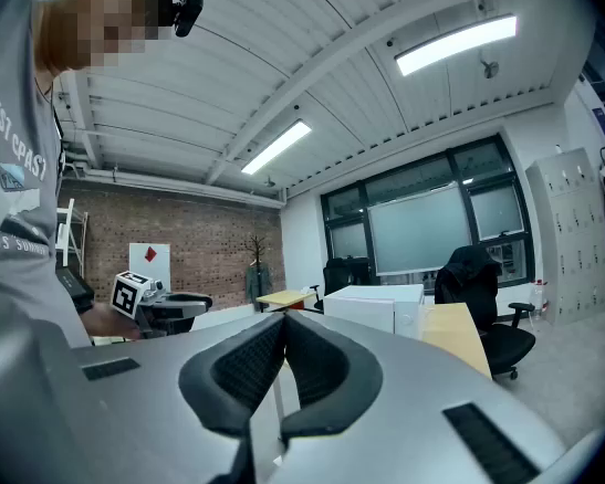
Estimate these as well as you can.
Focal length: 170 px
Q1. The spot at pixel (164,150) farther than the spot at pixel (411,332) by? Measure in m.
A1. Approx. 1.23 meters.

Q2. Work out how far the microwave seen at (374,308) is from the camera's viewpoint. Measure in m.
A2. Approx. 0.69 meters.

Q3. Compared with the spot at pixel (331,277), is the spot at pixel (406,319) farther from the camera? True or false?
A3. False.

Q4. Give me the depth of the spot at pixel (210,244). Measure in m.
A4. Approx. 2.92 meters.

